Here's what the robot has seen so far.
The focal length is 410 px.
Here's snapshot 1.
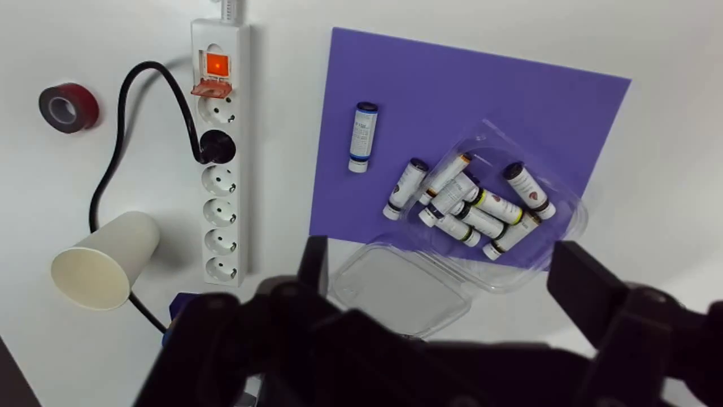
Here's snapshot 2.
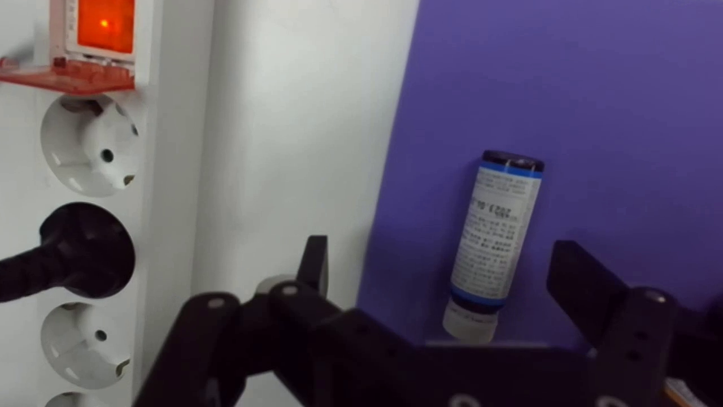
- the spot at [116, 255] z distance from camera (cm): 15.8
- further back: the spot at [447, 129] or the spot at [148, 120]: spot at [447, 129]
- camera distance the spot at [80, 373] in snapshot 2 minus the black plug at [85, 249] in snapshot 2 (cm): 2.8
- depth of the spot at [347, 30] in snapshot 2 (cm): 17.4
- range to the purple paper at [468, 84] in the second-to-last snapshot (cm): 45.3
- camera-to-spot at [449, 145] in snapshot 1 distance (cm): 48.5
